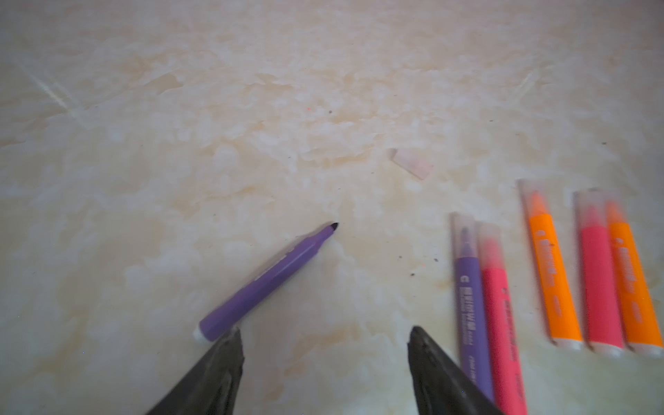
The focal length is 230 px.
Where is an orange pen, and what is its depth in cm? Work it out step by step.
Position in the image: (561, 314)
Edge pixels: (527, 180), (569, 348)
Size in pixels = √((569 - 527)² + (348 - 180)²) = 173 px
Real size ≈ 13.8 cm
Distance from the camera = focal length × real size / size in pixels = 230 × 13.8 / 173 = 18.3 cm
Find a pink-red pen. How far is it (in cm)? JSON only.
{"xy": [503, 350], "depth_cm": 15.8}
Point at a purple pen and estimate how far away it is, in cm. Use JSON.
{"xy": [227, 314], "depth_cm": 15.5}
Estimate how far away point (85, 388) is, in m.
0.145
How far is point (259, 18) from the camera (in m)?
0.330
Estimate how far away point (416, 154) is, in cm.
23.9
